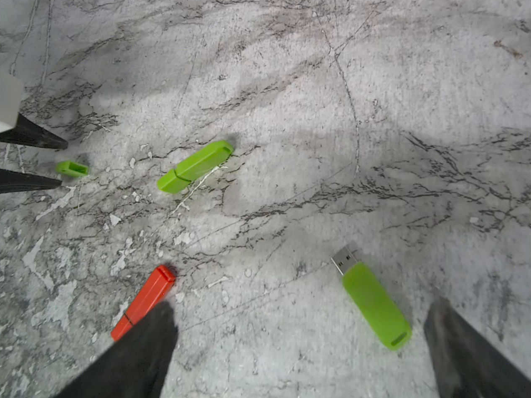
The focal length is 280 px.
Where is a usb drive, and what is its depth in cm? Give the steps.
Position in the image: (366, 290)
Opposite edges: (358, 307), (384, 289)
Size in the image = √((384 - 358)² + (307 - 289)²) = 32 px
True size ≈ 1.8 cm
Depth = focal length × true size / size in the image = 280 × 1.8 / 32 = 15.8 cm
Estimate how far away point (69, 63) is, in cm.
32.9
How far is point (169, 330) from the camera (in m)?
0.094
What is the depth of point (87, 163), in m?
0.274
